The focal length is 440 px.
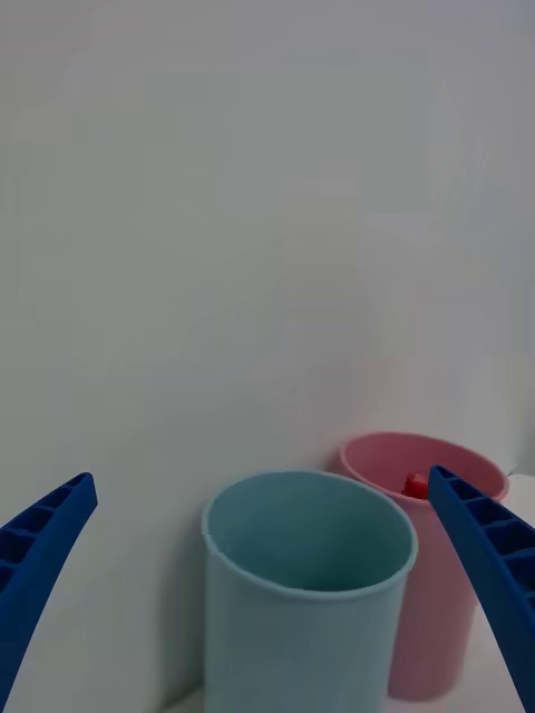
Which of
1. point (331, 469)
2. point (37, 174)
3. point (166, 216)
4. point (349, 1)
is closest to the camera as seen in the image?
point (37, 174)

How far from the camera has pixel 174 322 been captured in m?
0.338

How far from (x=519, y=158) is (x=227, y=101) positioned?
52.7cm

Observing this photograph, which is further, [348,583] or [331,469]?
[331,469]

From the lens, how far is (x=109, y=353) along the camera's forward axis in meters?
0.311

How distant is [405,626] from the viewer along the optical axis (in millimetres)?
408

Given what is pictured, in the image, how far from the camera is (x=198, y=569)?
0.402m

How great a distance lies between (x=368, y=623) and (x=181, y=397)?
0.683 ft

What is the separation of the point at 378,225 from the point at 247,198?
17.8cm

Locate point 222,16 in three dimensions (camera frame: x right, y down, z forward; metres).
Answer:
(-0.032, -0.251, 0.317)

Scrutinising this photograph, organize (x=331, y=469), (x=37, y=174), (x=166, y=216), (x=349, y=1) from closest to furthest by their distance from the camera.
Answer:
(x=37, y=174) < (x=166, y=216) < (x=349, y=1) < (x=331, y=469)

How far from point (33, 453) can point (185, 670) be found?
27.9cm

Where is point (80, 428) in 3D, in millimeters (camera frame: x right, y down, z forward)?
(-130, 49, 307)

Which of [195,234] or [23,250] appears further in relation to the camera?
[195,234]

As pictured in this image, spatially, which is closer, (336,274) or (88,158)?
(88,158)

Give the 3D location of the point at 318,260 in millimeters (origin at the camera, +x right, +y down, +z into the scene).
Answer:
(51, -96, 425)

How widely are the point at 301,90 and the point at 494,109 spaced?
360 millimetres

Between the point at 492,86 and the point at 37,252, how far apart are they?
605mm

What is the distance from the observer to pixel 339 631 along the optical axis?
27.5cm

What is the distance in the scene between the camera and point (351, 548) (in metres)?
0.403

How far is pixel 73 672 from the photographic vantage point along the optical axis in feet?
1.111

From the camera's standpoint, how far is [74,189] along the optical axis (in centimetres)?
27.6

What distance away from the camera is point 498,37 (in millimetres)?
558
